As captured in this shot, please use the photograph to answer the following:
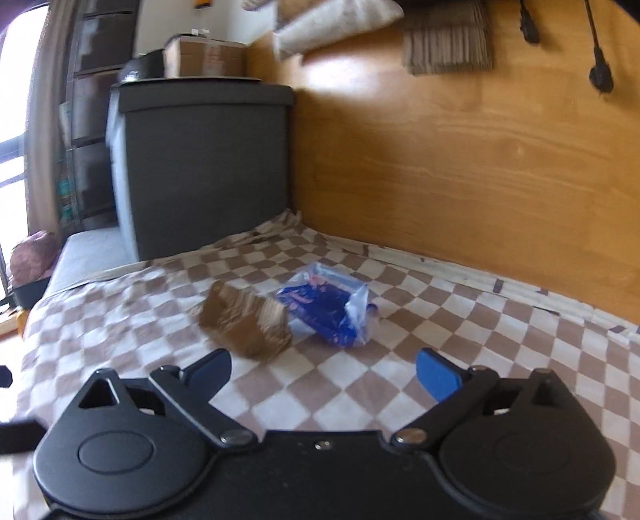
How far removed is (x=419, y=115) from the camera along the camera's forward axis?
1.272 ft

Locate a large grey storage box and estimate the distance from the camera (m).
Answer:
(199, 168), 0.494 m

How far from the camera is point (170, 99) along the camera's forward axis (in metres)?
0.398

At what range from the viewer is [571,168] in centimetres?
25.3

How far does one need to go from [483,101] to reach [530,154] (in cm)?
9.6

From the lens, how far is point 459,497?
0.123ft

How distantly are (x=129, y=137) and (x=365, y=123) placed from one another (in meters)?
0.414

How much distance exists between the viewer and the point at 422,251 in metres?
0.464

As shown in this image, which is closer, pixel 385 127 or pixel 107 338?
pixel 107 338

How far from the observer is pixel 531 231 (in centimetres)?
32.1

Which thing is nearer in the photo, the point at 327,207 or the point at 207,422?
the point at 207,422

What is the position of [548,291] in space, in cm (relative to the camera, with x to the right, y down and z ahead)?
(29.7, 1.8, 31.9)

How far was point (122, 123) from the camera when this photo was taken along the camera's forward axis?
1.205ft

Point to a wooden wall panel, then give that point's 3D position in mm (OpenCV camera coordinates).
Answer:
(459,159), at (187, -167, 368)

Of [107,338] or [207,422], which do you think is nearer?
[207,422]

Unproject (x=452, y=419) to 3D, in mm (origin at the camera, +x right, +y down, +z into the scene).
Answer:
(30, 34, 61)

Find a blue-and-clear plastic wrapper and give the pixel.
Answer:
(329, 310)

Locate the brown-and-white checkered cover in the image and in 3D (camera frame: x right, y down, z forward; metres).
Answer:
(360, 379), at (0.030, 0.093, 0.259)

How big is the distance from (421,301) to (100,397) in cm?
37.5

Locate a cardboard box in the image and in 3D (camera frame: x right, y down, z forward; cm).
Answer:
[204, 57], at (-33.0, -59.0, 58.7)

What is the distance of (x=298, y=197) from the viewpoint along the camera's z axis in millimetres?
653

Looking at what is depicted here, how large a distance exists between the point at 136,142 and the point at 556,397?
0.583 meters
